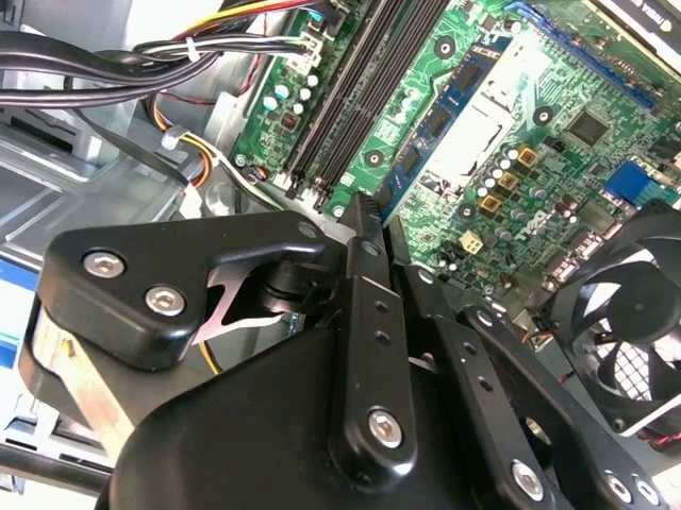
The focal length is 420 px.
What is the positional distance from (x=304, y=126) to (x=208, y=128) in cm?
6.2

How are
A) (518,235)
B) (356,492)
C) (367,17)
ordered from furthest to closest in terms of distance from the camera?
(518,235), (367,17), (356,492)

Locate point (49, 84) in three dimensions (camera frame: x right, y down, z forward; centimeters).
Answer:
(-14.4, -8.3, 20.6)

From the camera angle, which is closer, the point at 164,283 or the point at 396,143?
the point at 164,283

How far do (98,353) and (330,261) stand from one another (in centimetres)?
6.4

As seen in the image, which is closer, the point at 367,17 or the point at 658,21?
the point at 658,21

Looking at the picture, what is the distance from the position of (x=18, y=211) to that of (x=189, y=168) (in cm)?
9.2

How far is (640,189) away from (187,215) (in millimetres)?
262

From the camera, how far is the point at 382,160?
0.269 metres

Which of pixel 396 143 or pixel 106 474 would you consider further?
pixel 396 143

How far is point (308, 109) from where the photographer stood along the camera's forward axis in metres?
0.249

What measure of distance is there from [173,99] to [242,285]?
0.647ft

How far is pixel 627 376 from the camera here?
204 mm

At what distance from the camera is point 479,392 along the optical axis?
83 millimetres

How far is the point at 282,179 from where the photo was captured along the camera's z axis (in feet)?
0.845

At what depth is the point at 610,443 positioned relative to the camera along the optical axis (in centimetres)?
9.1

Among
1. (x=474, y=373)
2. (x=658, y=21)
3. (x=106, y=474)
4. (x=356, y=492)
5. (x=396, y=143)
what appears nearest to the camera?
(x=356, y=492)

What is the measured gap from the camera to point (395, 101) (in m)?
0.250

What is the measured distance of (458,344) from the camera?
0.097 meters

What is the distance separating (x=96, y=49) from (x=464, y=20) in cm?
21.5

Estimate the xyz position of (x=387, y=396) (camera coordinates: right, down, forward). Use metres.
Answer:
(0.008, 0.025, 0.072)

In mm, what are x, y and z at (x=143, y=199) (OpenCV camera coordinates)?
(-90, -24, 192)

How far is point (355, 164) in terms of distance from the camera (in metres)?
0.271
